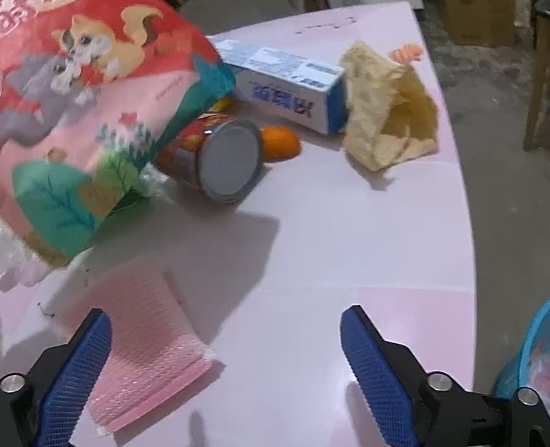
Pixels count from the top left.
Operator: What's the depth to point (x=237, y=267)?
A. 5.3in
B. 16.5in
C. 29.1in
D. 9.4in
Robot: D
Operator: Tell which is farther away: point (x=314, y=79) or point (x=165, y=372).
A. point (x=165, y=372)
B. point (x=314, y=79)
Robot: B
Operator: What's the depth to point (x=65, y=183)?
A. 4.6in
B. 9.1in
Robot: A
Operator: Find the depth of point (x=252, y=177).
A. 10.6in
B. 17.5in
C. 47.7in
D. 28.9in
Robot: A
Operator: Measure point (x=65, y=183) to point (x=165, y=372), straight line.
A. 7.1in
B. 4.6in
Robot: B
